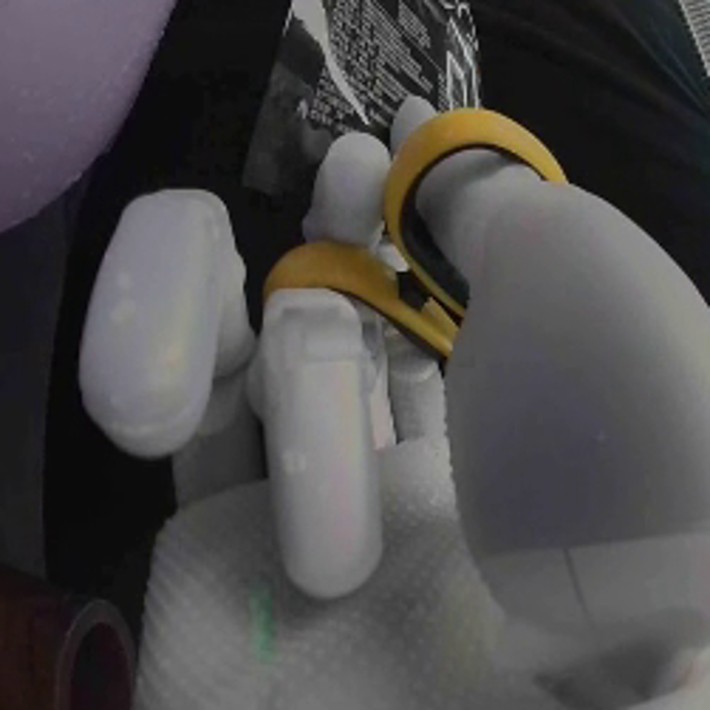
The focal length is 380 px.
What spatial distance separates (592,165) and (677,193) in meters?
0.337

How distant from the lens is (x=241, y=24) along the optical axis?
63.8 centimetres

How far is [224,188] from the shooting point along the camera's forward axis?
60.0 cm

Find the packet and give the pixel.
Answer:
(377, 43)

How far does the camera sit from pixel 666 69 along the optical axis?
825mm

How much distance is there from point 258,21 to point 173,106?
0.727 feet

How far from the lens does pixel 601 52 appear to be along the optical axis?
2.586 feet

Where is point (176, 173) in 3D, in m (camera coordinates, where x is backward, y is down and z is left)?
(-0.593, -0.223, 0.312)

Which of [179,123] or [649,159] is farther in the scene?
[649,159]

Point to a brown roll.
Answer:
[9,663]

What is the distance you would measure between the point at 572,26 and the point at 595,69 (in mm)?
131

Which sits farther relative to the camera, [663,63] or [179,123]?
[663,63]

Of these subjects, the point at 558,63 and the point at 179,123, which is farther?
the point at 558,63

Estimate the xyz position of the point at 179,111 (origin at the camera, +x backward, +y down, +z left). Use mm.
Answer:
(-605, -322, 335)

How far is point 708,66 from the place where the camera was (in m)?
0.835

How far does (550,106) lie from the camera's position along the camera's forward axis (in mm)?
739

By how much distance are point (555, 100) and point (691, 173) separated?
0.542 meters

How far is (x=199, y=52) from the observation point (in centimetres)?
62.0

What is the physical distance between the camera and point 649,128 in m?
0.778
